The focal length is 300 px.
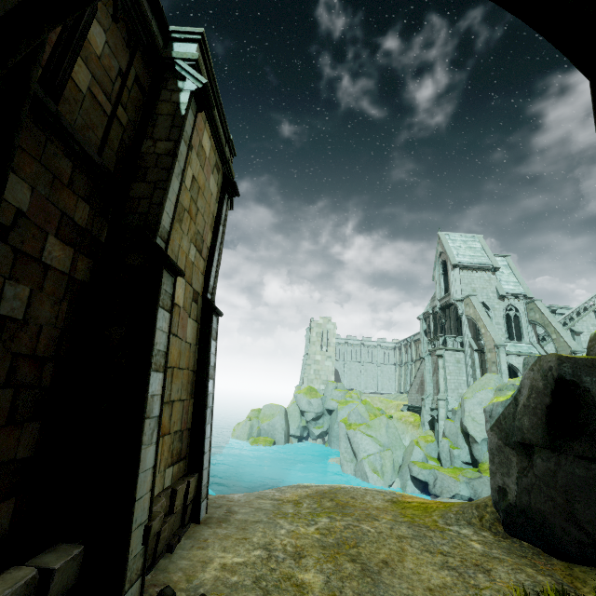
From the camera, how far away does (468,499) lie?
71.2 ft

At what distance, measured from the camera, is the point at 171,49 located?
7.78 metres

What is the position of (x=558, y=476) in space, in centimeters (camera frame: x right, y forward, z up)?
(629, 720, -431)

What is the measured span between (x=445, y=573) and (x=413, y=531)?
1.98 meters

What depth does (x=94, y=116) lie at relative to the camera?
5781 millimetres

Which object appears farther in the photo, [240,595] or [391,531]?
[391,531]

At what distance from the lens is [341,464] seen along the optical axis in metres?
32.3

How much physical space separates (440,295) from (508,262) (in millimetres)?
9323

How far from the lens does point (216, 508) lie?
8.88m

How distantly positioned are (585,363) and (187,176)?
35.5 ft

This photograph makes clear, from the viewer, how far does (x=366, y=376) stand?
217 ft

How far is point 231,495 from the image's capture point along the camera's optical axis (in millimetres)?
11531

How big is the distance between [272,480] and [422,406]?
66.6ft

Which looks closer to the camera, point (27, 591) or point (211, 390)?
point (27, 591)

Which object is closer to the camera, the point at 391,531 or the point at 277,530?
the point at 277,530

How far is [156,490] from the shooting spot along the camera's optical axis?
6.29 m

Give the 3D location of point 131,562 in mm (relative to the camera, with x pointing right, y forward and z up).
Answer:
(-2554, 4578, -4070)

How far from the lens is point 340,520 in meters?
8.84

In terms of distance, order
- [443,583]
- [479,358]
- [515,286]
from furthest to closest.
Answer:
[515,286], [479,358], [443,583]

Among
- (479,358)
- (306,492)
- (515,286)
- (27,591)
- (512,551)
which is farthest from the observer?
(515,286)

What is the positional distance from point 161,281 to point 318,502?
9708mm

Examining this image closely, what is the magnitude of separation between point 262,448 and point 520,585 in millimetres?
40392

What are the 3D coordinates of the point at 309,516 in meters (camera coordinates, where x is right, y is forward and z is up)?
(0.35, 8.93, -6.54)
